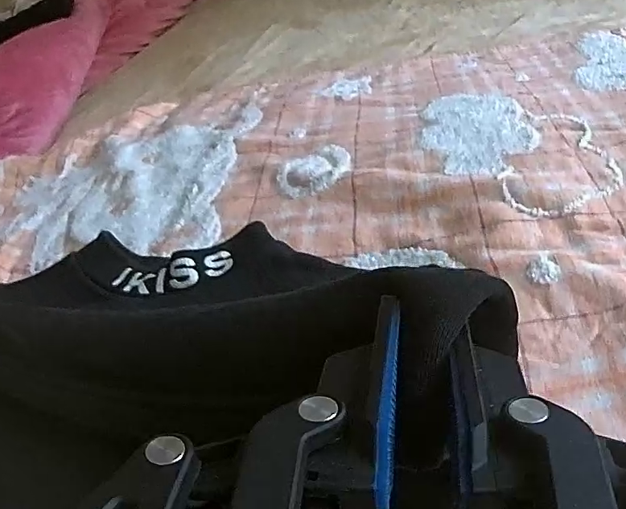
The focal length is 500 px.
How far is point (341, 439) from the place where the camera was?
2.99 inches

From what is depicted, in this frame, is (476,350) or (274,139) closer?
(476,350)

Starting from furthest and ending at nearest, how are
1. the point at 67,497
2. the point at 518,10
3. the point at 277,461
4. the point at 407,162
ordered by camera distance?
the point at 518,10
the point at 407,162
the point at 67,497
the point at 277,461

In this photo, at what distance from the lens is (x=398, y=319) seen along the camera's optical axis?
0.349ft

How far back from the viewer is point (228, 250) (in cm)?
31.4

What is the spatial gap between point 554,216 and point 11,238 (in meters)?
0.494

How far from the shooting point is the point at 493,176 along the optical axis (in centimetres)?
30.8

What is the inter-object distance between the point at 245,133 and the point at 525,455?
17.59 inches

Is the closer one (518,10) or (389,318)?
(389,318)

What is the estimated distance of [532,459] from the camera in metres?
0.066

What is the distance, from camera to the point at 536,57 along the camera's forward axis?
1.474ft

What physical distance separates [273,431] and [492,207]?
246 mm

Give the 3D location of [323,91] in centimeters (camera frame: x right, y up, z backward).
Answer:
(0.8, 17.4, -51.1)

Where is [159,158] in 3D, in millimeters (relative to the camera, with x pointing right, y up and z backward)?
(-162, 94, -490)

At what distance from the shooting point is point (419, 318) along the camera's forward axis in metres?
0.106

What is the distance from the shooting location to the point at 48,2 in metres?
0.803

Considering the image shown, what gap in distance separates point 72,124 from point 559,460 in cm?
86.5

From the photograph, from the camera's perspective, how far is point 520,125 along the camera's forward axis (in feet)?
1.140

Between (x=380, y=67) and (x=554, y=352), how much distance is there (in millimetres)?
431

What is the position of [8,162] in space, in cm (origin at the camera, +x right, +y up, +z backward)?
(-43.3, 10.7, -58.8)

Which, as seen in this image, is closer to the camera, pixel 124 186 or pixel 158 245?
pixel 158 245

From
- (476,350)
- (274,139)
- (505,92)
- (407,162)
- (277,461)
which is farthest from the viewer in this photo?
(274,139)

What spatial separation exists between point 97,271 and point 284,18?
722 mm
